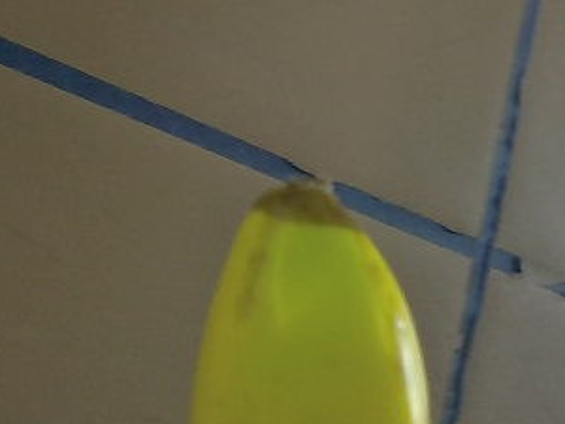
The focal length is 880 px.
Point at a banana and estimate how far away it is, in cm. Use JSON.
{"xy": [309, 419], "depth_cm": 12.8}
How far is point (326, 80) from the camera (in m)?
0.396
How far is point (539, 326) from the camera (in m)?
0.435
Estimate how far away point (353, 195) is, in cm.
39.6
